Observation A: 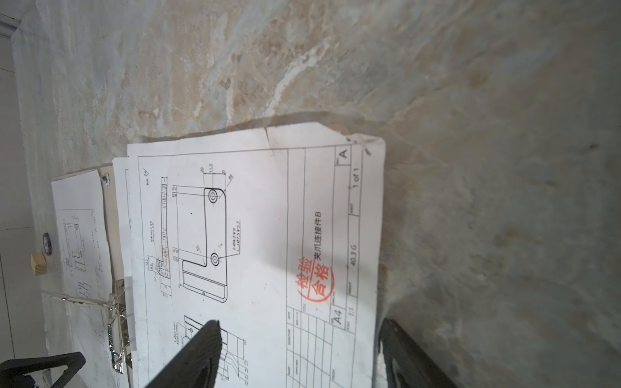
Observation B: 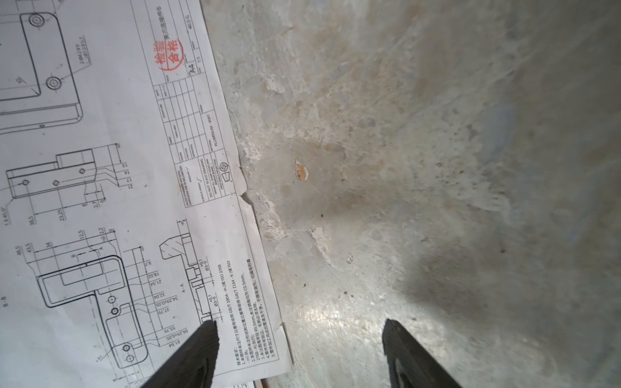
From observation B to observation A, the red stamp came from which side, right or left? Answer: Left
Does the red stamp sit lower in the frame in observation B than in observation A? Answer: No
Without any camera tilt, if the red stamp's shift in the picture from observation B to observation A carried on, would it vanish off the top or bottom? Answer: Bottom
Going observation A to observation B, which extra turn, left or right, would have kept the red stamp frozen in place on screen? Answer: Left
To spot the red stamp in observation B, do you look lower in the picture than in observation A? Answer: No
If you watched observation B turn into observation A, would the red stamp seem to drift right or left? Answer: Right
